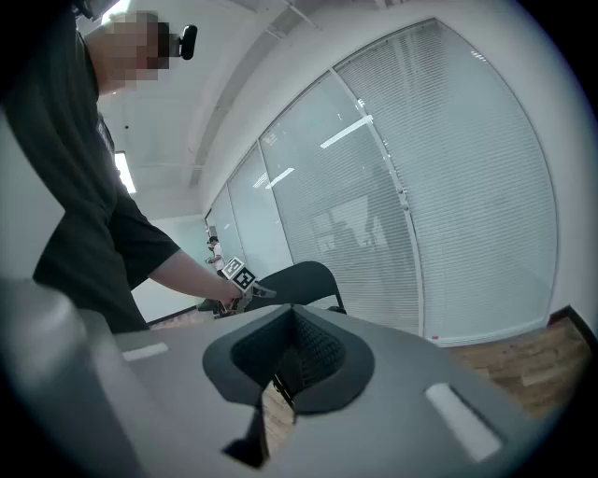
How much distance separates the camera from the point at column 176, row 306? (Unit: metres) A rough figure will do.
2.7 metres
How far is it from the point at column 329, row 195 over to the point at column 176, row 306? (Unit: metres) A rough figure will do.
4.3 metres
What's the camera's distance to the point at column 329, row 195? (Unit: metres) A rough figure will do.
1.1 metres
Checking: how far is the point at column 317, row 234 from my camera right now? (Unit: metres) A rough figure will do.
1.3 metres
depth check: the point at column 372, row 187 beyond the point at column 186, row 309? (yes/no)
No
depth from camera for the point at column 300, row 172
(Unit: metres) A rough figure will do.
1.3 metres
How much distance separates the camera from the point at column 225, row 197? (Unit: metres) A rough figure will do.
2.5 metres
